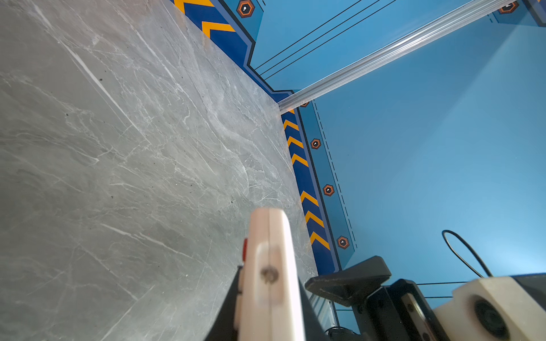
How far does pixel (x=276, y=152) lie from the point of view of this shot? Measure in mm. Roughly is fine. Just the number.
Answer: 687
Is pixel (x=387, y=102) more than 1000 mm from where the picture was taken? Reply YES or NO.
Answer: NO
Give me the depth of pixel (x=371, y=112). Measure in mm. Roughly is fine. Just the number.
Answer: 753
